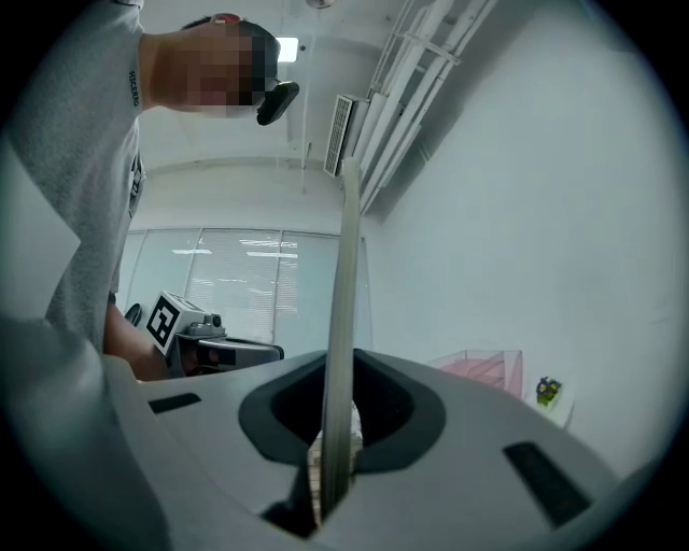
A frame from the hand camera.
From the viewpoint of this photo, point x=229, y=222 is 1.82 meters away.
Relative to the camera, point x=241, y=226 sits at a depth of 1.80 meters.
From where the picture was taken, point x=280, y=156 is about 1.93 meters away.
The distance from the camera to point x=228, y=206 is 1.87 meters.
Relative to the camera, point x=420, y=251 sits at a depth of 1.37 meters.
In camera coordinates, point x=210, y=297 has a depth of 1.54 meters.
